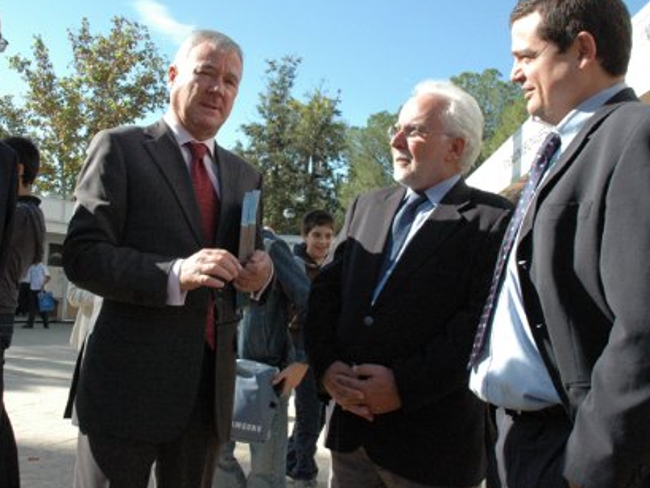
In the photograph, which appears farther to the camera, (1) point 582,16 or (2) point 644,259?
(1) point 582,16

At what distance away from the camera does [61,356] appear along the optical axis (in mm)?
12934

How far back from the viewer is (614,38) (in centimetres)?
197

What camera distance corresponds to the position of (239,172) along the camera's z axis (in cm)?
269

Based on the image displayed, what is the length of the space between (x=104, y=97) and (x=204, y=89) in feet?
77.7

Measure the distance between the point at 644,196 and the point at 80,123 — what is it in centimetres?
2509

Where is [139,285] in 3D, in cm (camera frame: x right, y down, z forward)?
(-56, 12, 214)

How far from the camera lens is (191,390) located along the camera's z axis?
91.7 inches

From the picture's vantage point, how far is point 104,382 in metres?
2.25

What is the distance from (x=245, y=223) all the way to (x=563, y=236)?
1020mm

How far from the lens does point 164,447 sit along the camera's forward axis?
7.75 ft

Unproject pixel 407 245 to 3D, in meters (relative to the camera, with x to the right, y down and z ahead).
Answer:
(0.29, 0.00, 2.60)

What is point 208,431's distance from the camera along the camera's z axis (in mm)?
2463

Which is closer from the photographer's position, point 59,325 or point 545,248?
point 545,248

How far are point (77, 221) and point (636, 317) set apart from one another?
63.1 inches

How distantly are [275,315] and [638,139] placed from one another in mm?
3066

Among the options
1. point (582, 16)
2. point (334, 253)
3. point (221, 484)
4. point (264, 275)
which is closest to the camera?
point (582, 16)

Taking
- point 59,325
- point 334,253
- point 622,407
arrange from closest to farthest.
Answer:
point 622,407, point 334,253, point 59,325

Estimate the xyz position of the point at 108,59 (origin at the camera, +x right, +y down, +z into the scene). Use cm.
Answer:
(-753, -643, 2461)

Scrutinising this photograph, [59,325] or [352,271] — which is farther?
[59,325]

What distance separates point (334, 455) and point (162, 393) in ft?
2.55

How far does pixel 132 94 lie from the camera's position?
80.8ft

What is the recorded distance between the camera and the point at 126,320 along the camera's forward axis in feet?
7.53
